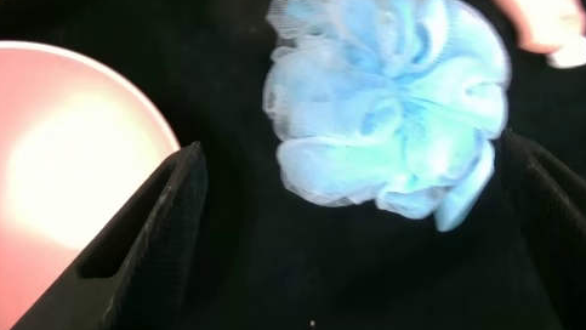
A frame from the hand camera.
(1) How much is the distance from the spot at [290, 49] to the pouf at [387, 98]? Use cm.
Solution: 6 cm.
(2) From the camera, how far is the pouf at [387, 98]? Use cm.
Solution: 19 cm.
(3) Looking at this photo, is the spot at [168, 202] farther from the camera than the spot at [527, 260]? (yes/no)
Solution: No.
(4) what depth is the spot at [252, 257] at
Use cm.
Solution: 27 cm.
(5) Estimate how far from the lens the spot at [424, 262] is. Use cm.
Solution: 29 cm.
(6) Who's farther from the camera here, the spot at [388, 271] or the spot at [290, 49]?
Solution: The spot at [388, 271].
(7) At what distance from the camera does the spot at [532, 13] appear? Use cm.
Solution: 27 cm.
